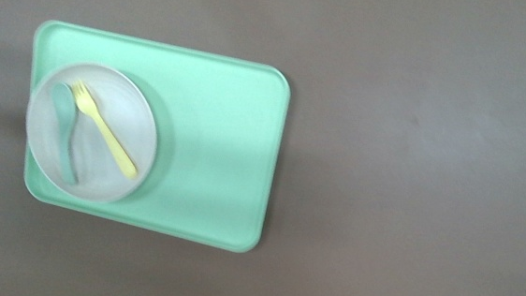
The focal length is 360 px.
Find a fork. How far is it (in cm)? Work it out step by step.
Position in the image: (86, 104)
Endpoints: (74, 84), (131, 178)
Span in the image = √((131 - 74)² + (178 - 84)²) = 110 px
Actual span ≈ 15.4 cm
Depth = focal length · actual span / span in the image = 360 · 15.4 / 110 = 50.4 cm
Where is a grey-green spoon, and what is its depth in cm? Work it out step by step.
Position in the image: (65, 107)
Endpoints: (61, 82), (74, 183)
Span in the image = √((74 - 61)² + (183 - 82)²) = 102 px
Actual span ≈ 14.5 cm
Depth = focal length · actual span / span in the image = 360 · 14.5 / 102 = 51.2 cm
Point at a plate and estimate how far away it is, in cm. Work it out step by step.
Position in the image: (124, 107)
Endpoints: (91, 64), (91, 199)
Span in the image = 199 - 64 = 135 px
Actual span ≈ 19.5 cm
Depth = focal length · actual span / span in the image = 360 · 19.5 / 135 = 52.0 cm
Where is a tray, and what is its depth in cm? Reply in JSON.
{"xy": [219, 107], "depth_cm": 51.1}
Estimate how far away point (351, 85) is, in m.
0.488
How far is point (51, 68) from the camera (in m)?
0.527
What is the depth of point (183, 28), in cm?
50.1
